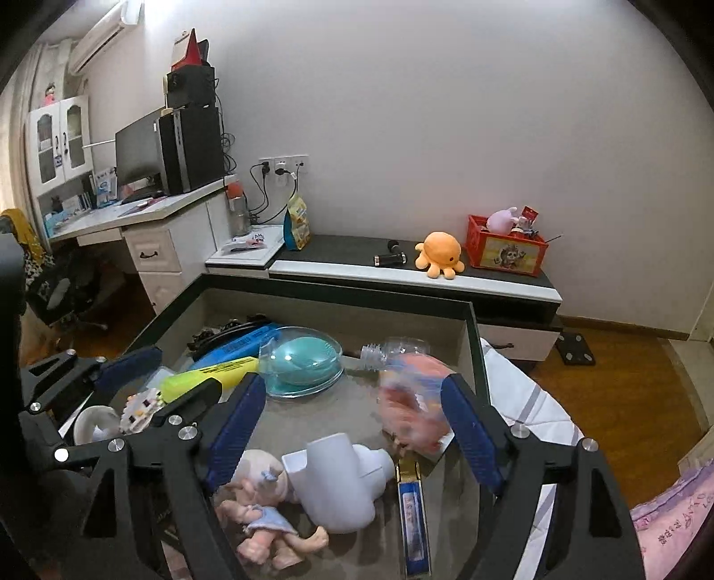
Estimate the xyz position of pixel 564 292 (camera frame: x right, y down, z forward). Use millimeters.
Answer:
(1195, -77, 1202)

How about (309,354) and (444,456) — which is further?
(309,354)

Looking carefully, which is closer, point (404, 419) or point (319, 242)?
point (404, 419)

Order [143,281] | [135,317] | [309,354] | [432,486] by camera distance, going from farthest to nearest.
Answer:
[135,317] > [143,281] > [309,354] > [432,486]

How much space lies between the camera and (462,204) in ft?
3.550

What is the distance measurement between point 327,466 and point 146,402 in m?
0.121

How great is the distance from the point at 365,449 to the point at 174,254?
100.3 centimetres

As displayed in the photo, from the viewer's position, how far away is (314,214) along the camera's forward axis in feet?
4.040

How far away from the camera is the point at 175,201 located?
81.5 centimetres

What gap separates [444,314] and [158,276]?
1115 mm

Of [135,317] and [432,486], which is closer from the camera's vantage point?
[432,486]

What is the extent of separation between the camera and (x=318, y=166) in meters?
1.098

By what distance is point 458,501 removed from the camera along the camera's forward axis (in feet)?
0.438

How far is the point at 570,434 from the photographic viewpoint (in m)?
0.160

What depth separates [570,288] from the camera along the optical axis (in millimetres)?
1185

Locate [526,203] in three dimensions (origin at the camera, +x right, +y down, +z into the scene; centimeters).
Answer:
(79.9, -46.7, 100.7)

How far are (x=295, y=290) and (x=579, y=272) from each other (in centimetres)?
157.4

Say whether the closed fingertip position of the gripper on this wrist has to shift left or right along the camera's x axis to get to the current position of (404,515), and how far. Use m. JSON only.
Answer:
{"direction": "right", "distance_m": 0.029}

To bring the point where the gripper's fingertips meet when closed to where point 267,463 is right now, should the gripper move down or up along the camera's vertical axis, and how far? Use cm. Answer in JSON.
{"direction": "down", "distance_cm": 5.0}

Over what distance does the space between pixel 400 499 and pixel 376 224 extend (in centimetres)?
119.0

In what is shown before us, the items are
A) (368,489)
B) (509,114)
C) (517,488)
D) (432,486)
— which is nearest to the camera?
(517,488)

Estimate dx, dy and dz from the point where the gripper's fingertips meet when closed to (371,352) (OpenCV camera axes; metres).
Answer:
(0.015, 0.001, 0.091)

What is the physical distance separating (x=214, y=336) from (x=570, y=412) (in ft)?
4.290

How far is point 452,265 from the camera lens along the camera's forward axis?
3.148ft

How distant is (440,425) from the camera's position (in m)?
0.133

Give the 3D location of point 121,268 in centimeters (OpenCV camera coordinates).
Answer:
(-199.1, -32.0, 175.5)

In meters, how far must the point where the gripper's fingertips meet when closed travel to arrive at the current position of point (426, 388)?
0.044
